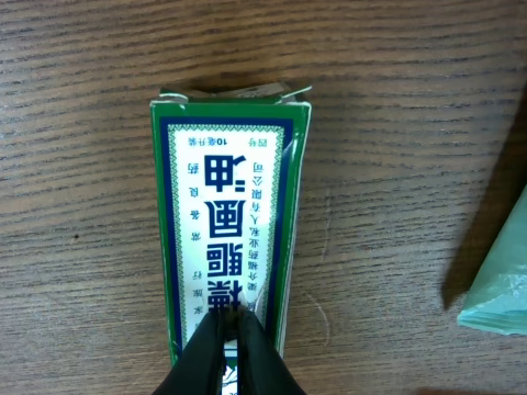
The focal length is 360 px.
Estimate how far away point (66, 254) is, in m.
0.11
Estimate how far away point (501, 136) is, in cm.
10.5
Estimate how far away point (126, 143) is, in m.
0.10
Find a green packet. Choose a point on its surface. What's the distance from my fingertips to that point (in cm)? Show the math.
Where the fingertips would meet: pixel (229, 327), depth ≈ 9.5 cm
Green packet: pixel (230, 135), depth ≈ 8.1 cm
Ahead = object depth − fingertip depth = 8.1 − 9.5 = -1.4 cm
Right of the fingertips ≈ 0.0 cm
Down from the fingertips ≈ -4.9 cm
Straight-line distance = √(ahead² + right² + down²) = √((-1.4)² + 0.0² + (-4.9)²) = 5.1 cm
